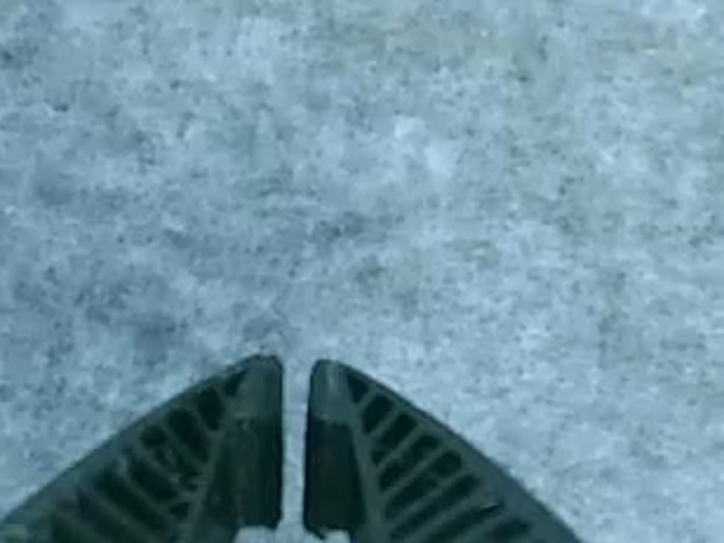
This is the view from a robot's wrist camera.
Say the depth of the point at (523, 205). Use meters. 0.145 meters.
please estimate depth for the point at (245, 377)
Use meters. 0.120 meters.
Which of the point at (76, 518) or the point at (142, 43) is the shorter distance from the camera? The point at (76, 518).
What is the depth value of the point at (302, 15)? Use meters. 0.144 meters.
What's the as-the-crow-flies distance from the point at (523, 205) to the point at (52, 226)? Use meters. 0.063 meters.
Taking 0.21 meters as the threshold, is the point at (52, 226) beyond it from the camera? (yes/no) No.
